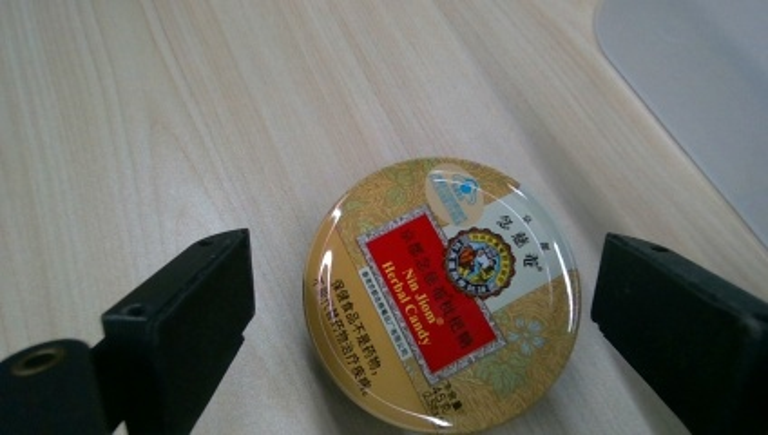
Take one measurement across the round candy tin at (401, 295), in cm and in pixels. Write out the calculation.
Actual size ≈ 6.9 cm
Edge pixels: (305, 295), (578, 295)
Apparent size = 578 - 305 = 273 px
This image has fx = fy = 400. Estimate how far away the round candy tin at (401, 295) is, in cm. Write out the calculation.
Depth = focal length · actual size / apparent size = 400 · 6.9 / 273 = 10.1 cm
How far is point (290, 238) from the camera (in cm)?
13.0
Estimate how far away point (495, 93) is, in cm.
14.4
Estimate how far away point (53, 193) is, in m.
0.14
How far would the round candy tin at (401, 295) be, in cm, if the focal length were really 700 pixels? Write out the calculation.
Depth = focal length · actual size / apparent size = 700 · 6.9 / 273 = 17.7 cm
